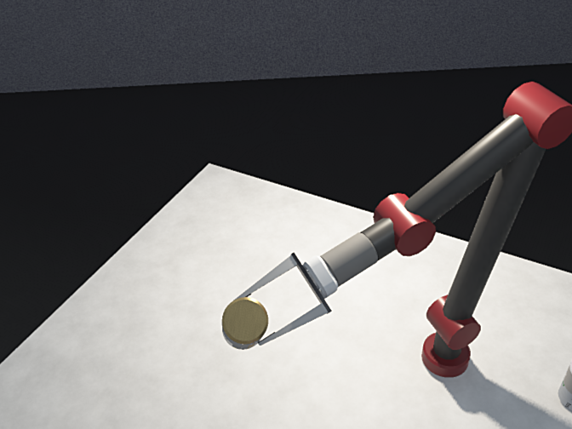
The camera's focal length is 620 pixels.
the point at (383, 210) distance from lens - 1.00 m
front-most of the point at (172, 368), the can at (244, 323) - the can at (244, 323)
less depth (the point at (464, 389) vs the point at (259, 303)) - the point at (259, 303)
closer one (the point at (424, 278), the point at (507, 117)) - the point at (507, 117)
